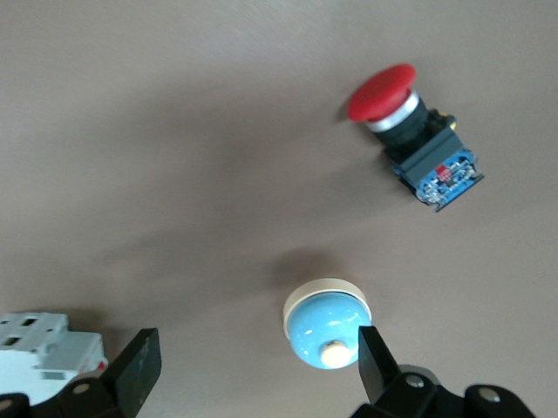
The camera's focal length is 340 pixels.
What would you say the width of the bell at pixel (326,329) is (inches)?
2.4 inches.
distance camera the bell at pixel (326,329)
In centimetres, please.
21.9 centimetres.
